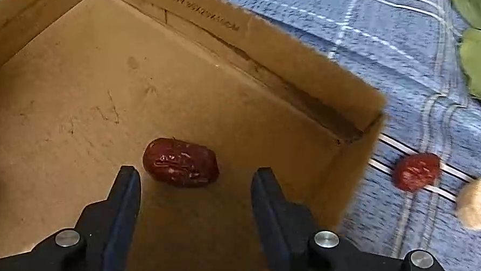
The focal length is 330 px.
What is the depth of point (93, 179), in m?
0.147
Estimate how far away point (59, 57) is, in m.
0.190
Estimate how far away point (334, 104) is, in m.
0.140
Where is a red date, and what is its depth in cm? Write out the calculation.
Location: (178, 163)
Edge pixels: (143, 155), (218, 172)
Size in pixels = sqrt((218 - 143)^2 + (172 - 155)^2) = 77 px
Physical size: about 3.2 cm
Distance from the camera = focal length * physical size / size in pixels = 330 * 3.2 / 77 = 13.7 cm
